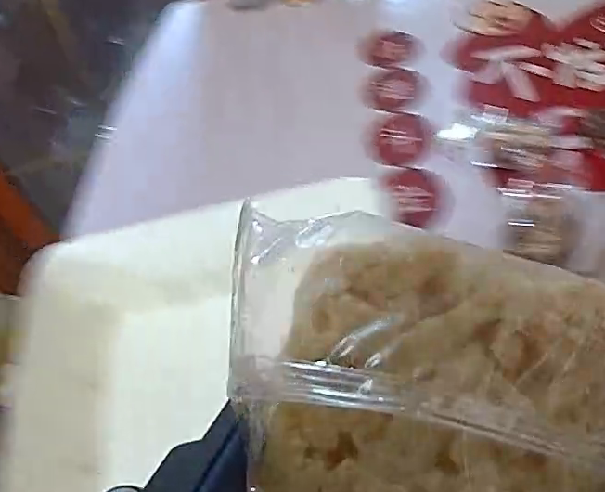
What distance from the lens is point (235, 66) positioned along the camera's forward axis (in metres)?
0.60

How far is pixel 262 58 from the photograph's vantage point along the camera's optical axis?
0.60m

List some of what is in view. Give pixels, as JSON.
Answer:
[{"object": "clear-wrapped rice-crisp cake", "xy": [459, 391]}]

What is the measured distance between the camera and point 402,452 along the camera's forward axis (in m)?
0.09

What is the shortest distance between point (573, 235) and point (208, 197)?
0.979 feet

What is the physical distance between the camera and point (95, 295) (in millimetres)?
404

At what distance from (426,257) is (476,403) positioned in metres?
0.03

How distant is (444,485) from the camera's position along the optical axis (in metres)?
0.09

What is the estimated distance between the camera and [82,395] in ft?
1.23

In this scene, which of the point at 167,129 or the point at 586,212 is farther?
the point at 167,129

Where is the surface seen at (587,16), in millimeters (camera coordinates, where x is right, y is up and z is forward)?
(296, 253, 524)

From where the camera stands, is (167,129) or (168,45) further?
(168,45)

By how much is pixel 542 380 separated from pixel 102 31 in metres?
1.92

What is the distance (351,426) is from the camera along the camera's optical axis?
9.6 centimetres

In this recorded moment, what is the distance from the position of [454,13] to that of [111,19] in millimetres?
1509

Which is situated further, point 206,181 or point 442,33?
point 442,33

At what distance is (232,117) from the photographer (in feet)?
1.79

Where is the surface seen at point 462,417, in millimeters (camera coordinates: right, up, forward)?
(27, -30, 93)
